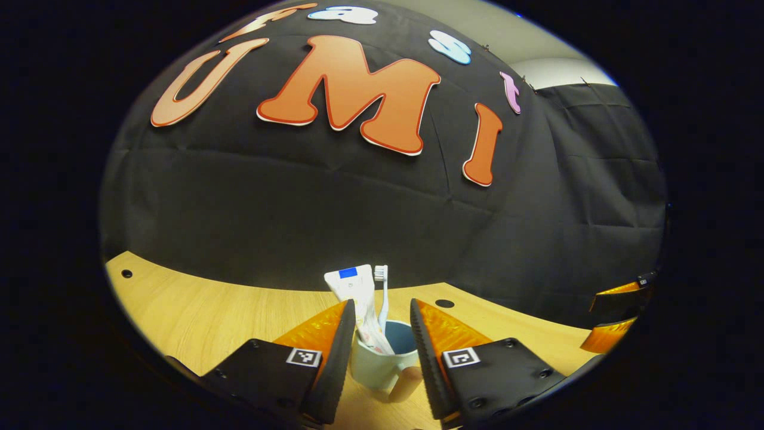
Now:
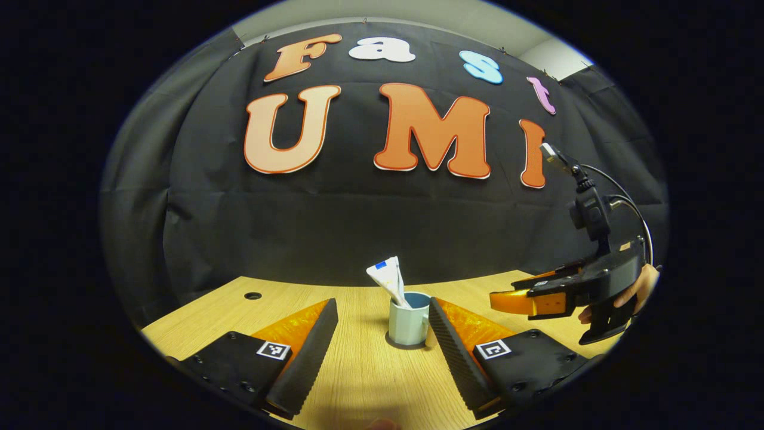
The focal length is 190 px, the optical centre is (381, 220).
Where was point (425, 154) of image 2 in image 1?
[330, 108]
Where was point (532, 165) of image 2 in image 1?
[480, 156]
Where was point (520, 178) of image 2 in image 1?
[461, 168]
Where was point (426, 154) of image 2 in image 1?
[332, 109]
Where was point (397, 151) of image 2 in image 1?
[293, 100]
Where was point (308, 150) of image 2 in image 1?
[197, 99]
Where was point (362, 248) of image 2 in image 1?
[225, 233]
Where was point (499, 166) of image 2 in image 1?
[438, 147]
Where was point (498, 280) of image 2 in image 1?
[419, 294]
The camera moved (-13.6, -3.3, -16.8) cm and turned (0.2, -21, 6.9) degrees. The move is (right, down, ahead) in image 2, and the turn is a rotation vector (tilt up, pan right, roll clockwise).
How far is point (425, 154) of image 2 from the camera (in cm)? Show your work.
In image 1: (330, 108)
Lens distortion: too large to triangulate
Estimated depth ≈ 50.0 cm
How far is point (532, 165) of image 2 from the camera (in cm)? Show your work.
In image 1: (480, 156)
Lens distortion: too large to triangulate
Estimated depth ≈ 54.5 cm
